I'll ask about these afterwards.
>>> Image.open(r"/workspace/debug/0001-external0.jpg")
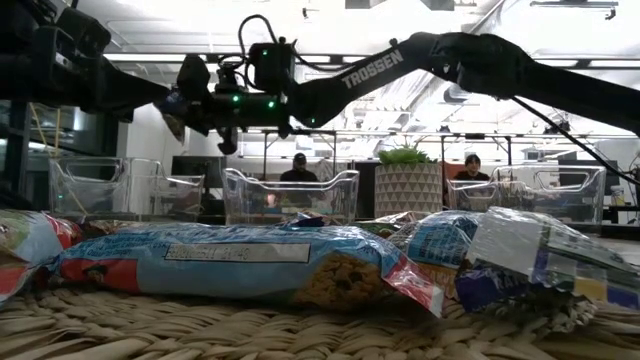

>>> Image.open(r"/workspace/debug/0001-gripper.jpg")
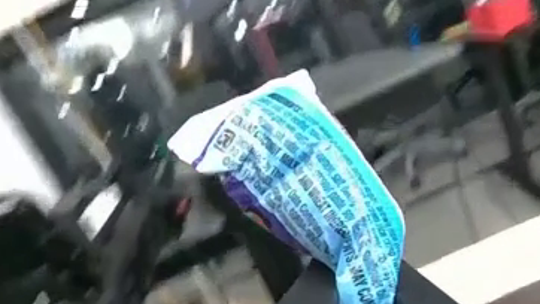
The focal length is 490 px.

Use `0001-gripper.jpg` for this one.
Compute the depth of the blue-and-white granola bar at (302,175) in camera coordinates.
0.09 m

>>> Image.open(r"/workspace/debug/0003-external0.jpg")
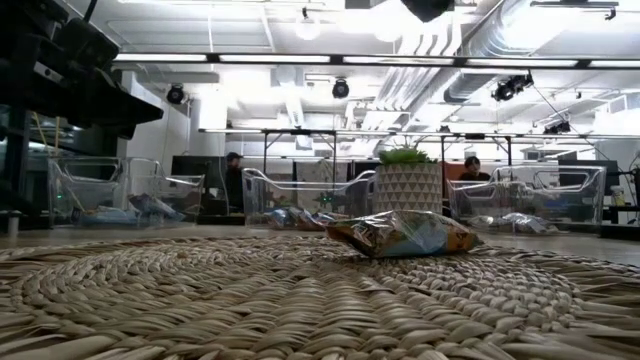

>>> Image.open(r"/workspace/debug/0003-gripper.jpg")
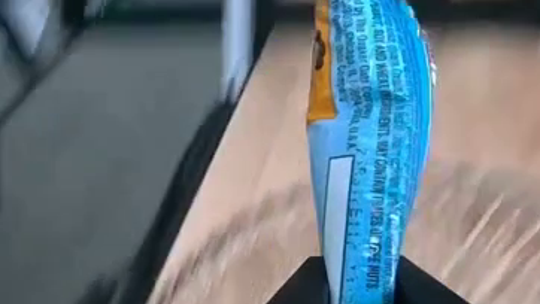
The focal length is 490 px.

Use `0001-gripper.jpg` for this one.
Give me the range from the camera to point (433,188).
2.72 m

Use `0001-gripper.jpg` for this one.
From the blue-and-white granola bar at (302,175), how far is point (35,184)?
3.57 m

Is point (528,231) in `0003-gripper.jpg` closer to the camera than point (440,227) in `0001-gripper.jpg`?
yep

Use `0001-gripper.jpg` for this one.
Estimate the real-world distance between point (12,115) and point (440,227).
2.76 m

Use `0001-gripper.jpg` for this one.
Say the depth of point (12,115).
3.28 m

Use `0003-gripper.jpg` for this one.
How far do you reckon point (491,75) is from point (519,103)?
0.05 m

